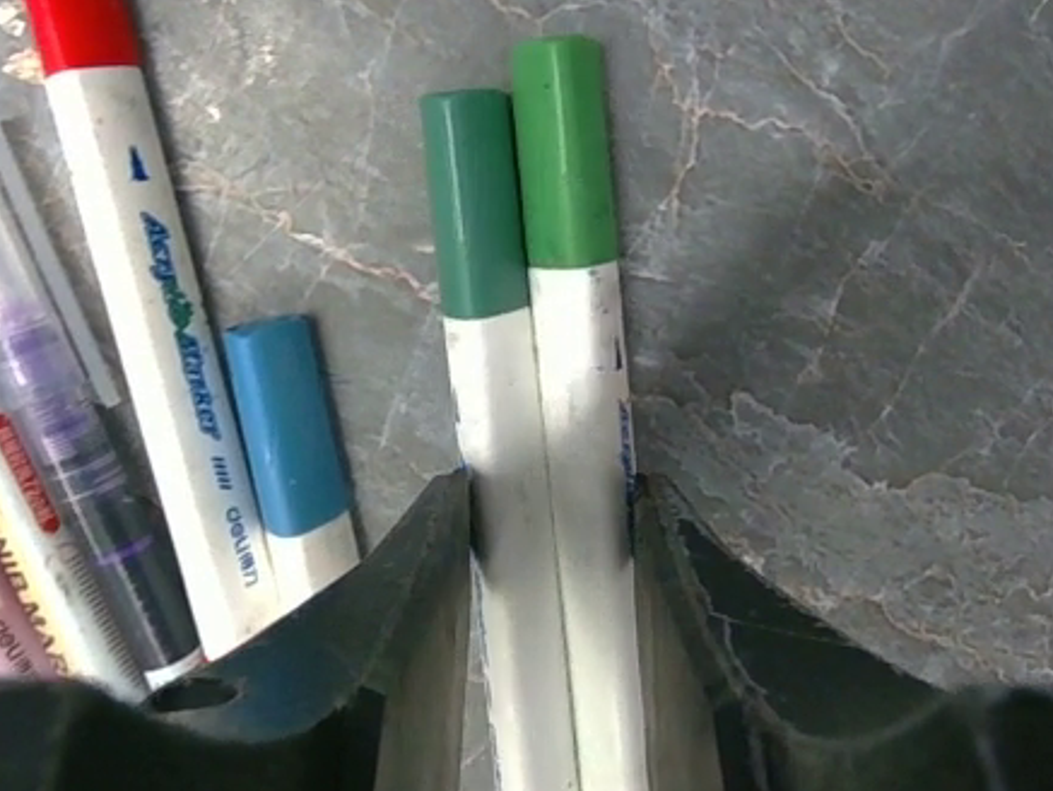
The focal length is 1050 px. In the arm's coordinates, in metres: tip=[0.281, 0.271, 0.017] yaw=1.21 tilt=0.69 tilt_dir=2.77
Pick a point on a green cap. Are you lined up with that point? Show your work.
Green cap: at (560, 66)
Going straight down, the gripper lands at: (554, 494)
Offset right in the picture ≈ 0.001 m
Offset up in the picture ≈ 0.059 m
Picture right, in the arm's axes = (cos(yaw), sin(yaw)) = (cos(1.21), sin(1.21)) = (0.353, 0.936)
Picture up, in the arm's axes = (-sin(yaw), cos(yaw)) = (-0.936, 0.353)
Move = offset right · picture right + offset up · picture up = 0.001 · (0.353, 0.936) + 0.059 · (-0.936, 0.353) = (-0.055, 0.022) m
New position = tip + move = (0.281, 0.271) + (-0.055, 0.022) = (0.226, 0.293) m
Distance to move = √((-0.055)² + 0.022²) = 0.059 m
Lined up (within 0.02 m)? 0.059 ≥ 0.02, so no
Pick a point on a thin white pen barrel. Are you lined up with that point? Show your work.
Thin white pen barrel: at (490, 348)
Going straight down, the gripper lands at: (554, 494)
Offset right in the picture ≈ -0.008 m
Offset up in the picture ≈ 0.022 m
Picture right, in the arm's axes = (cos(yaw), sin(yaw)) = (cos(1.21), sin(1.21)) = (0.353, 0.936)
Picture up, in the arm's axes = (-sin(yaw), cos(yaw)) = (-0.936, 0.353)
Move = offset right · picture right + offset up · picture up = -0.008 · (0.353, 0.936) + 0.022 · (-0.936, 0.353) = (-0.023, 0.000) m
New position = tip + move = (0.281, 0.271) + (-0.023, 0.000) = (0.258, 0.271) m
Distance to move = √((-0.023)² + 0.000²) = 0.023 m
Lined up (within 0.02 m)? 0.023 ≥ 0.02, so no
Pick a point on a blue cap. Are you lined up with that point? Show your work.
Blue cap: at (268, 348)
Going straight down, the gripper lands at: (554, 494)
Offset right in the picture ≈ -0.039 m
Offset up in the picture ≈ 0.022 m
Picture right, in the arm's axes = (cos(yaw), sin(yaw)) = (cos(1.21), sin(1.21)) = (0.353, 0.936)
Picture up, in the arm's axes = (-sin(yaw), cos(yaw)) = (-0.936, 0.353)
Move = offset right · picture right + offset up · picture up = -0.039 · (0.353, 0.936) + 0.022 · (-0.936, 0.353) = (-0.034, -0.029) m
New position = tip + move = (0.281, 0.271) + (-0.034, -0.029) = (0.247, 0.242) m
Distance to move = √((-0.034)² + (-0.029)²) = 0.045 m
Lined up (within 0.02 m)? 0.045 ≥ 0.02, so no
